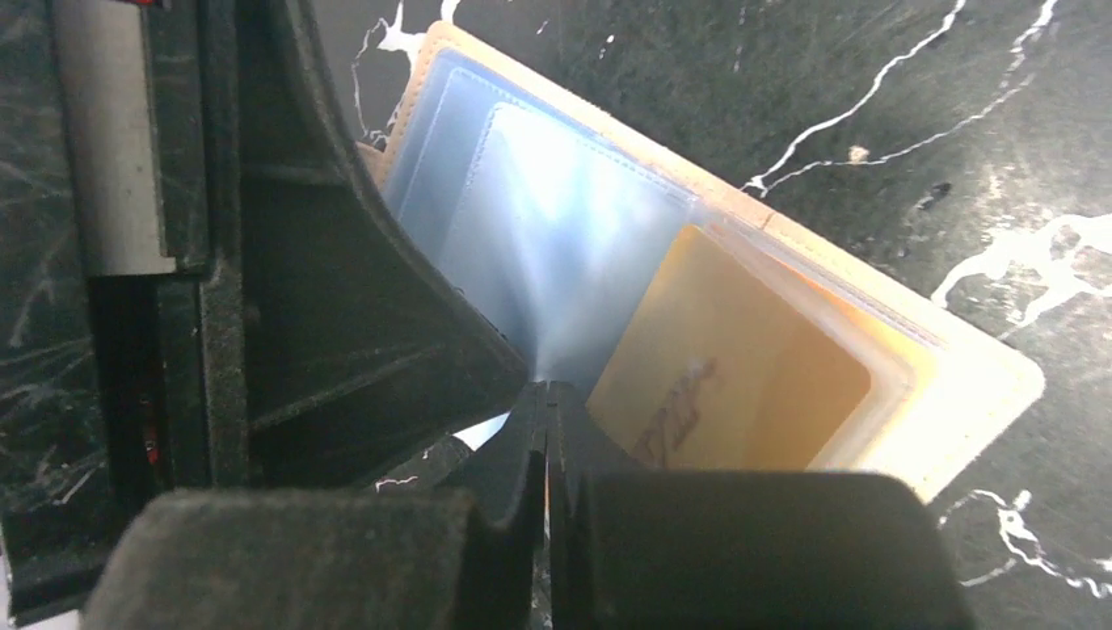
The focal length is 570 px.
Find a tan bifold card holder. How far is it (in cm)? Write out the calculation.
Position in the image: (758, 357)
Endpoints: (388, 148), (953, 478)
Apparent size = √((953 - 388)² + (478 - 148)²) = 654 px
True size ≈ 16.5 cm
Depth = focal length × true size / apparent size = 570 × 16.5 / 654 = 14.4 cm
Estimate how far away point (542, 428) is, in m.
0.12
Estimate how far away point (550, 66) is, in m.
0.14
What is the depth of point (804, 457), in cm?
13.2
